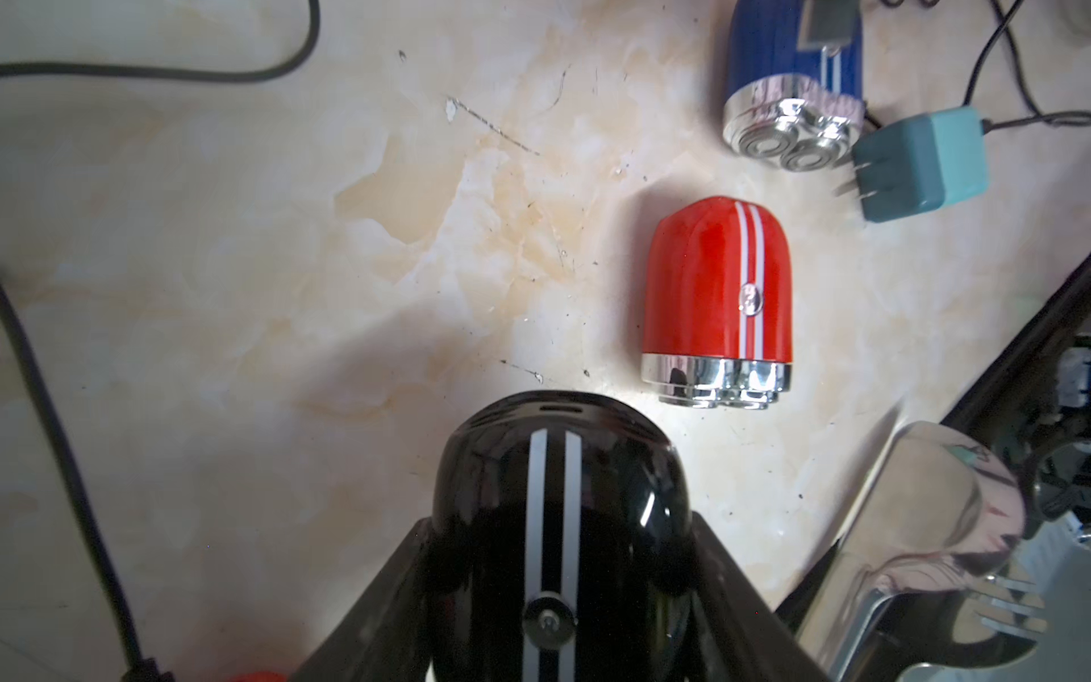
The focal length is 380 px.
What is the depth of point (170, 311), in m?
0.105
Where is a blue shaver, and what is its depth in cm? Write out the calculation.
Pixel: (793, 107)
Edges: (727, 85), (861, 85)
Size in the image = 861 - 727 = 134 px
Physical size ≈ 5.0 cm
Distance from the camera = focal length · physical size / size in the image = 380 · 5.0 / 134 = 14.2 cm
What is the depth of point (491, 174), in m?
0.134
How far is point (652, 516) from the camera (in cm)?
7.3
